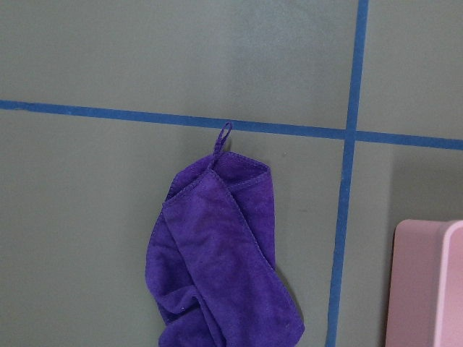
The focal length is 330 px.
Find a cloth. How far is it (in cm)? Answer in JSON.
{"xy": [219, 293], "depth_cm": 31.2}
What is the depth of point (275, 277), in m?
0.320
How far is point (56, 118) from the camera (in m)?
0.351
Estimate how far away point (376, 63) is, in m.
0.329
